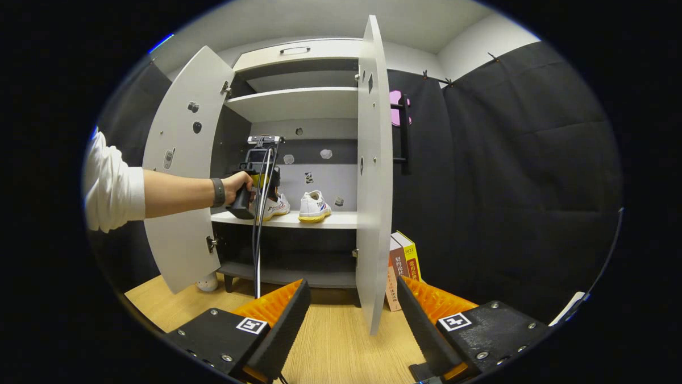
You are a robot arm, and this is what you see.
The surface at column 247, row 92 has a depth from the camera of 60.4 centimeters.
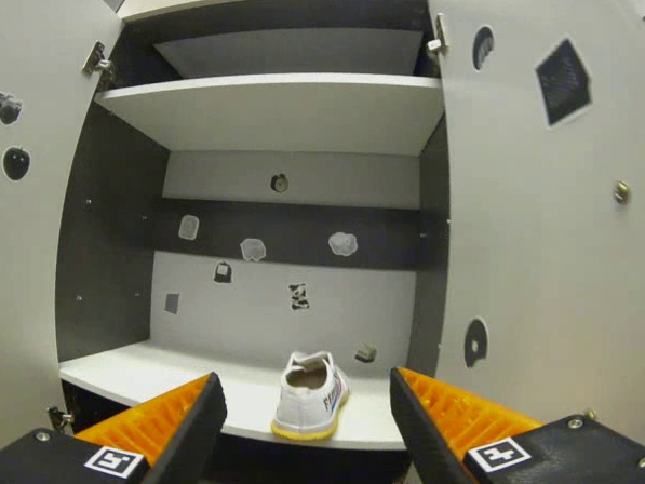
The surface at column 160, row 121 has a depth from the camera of 48.0 centimeters.
